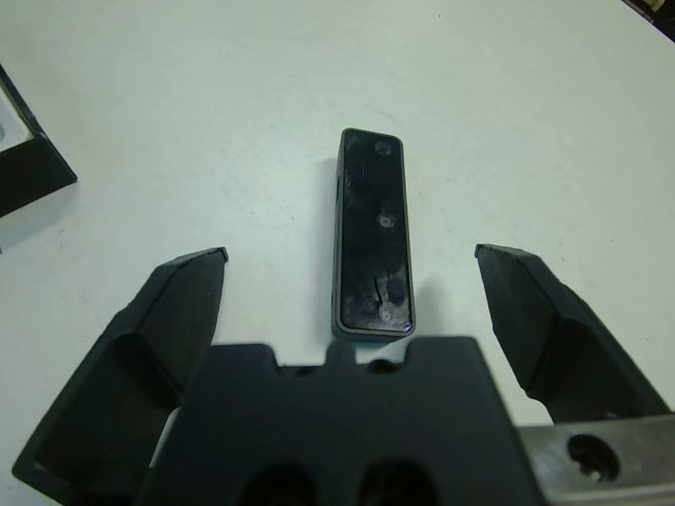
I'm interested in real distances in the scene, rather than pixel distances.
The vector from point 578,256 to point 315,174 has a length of 13.3 centimeters.
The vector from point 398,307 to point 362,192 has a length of 4.7 centimeters.
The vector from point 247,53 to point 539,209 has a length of 17.1 centimeters.
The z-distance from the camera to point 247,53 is 16.1 centimeters.
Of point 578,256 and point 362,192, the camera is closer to point 362,192.
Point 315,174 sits 14.0 centimeters from the camera.
